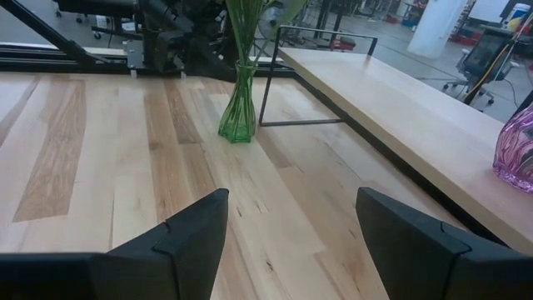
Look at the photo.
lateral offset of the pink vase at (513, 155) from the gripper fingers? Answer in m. right 0.178 m
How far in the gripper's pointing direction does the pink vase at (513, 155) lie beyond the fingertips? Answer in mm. 96 mm
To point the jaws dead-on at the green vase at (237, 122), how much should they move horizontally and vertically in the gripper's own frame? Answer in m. left 0.061 m; down 0.057 m
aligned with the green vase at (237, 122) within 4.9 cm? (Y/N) N
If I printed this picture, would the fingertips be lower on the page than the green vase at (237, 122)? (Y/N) Y
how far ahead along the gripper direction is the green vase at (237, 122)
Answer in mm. 342 mm
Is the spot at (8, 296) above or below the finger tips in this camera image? below
